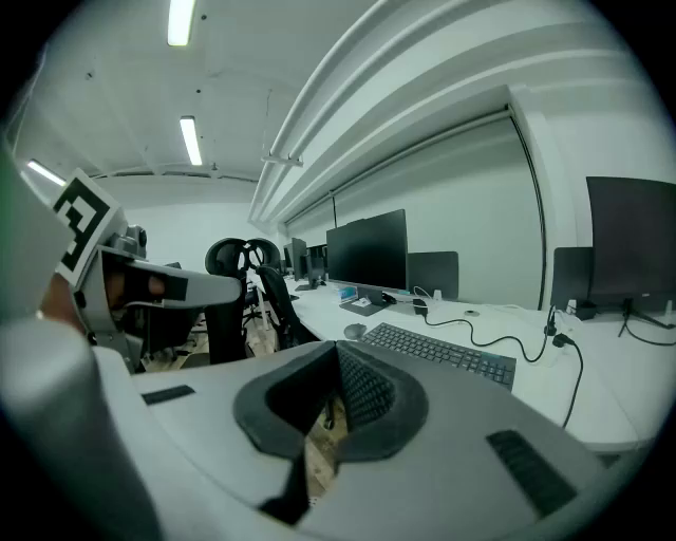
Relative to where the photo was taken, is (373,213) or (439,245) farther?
(373,213)

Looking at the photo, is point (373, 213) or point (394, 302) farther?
point (373, 213)

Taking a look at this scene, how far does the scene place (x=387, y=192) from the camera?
1234mm

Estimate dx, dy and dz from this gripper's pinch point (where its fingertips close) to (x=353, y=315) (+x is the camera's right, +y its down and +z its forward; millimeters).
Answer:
(81, 184, 607)

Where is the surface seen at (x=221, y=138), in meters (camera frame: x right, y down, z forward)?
(-1.992, -2.150, 1.954)

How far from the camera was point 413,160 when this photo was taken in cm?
98.5

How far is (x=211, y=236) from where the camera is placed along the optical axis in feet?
10.29

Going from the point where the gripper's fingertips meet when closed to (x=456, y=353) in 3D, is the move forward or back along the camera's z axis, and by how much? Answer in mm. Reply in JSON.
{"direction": "forward", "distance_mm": 204}

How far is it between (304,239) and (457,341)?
2488 mm

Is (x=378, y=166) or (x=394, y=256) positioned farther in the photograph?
(x=378, y=166)

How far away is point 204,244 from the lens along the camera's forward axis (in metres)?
3.03

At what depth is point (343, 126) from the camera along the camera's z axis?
1.06 meters

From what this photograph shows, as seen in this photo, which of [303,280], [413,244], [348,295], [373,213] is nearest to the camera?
[348,295]

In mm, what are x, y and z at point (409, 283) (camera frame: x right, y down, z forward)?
(412, 113, 863)

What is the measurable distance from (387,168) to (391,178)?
0.10 metres

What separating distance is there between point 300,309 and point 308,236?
1.77m

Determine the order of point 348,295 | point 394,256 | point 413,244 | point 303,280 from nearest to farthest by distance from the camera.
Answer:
point 394,256 < point 348,295 < point 413,244 < point 303,280

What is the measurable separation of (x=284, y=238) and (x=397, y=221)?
9.775 feet

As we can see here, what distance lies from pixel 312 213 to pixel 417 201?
5.359ft

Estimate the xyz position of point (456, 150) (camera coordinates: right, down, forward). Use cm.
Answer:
(74.5, -70.7, 73.0)

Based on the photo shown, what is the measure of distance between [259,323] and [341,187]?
2.45 m

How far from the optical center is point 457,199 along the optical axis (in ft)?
2.63

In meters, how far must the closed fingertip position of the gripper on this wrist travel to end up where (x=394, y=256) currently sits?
0.55

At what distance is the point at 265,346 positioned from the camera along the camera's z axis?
1815 millimetres

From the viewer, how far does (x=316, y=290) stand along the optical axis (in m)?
1.31

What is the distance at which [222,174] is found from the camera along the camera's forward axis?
3.04 meters

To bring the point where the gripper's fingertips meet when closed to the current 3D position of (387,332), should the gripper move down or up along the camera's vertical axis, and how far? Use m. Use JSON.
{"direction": "down", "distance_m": 0.170}
